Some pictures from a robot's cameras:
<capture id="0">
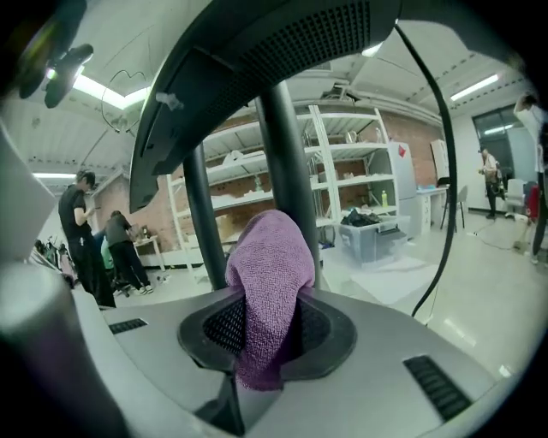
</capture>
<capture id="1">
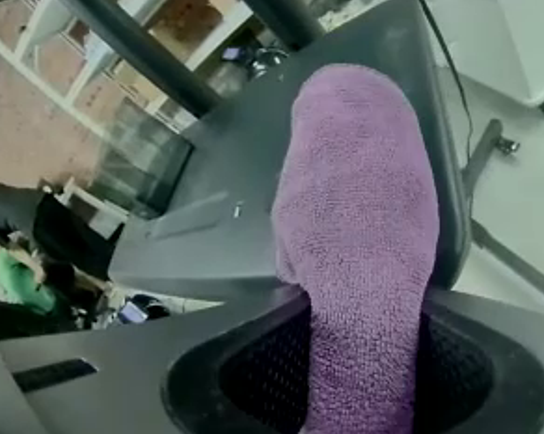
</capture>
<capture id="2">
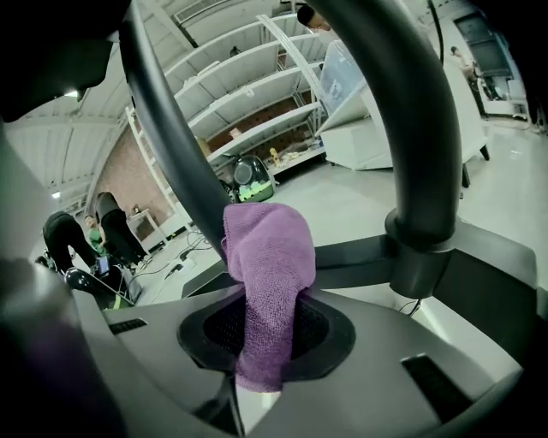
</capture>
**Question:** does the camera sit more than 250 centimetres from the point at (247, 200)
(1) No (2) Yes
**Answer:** 1

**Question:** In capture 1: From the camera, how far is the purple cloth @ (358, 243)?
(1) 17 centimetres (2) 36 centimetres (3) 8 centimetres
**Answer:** 3

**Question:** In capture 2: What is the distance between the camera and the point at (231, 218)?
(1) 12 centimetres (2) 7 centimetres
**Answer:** 1

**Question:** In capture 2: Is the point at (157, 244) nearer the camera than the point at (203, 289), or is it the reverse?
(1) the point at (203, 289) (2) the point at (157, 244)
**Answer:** 1

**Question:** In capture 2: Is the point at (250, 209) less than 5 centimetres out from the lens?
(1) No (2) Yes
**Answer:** 1

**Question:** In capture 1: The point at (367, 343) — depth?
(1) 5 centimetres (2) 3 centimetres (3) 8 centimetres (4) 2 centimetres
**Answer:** 3

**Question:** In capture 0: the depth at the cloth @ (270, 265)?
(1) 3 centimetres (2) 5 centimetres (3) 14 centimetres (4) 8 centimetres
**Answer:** 4

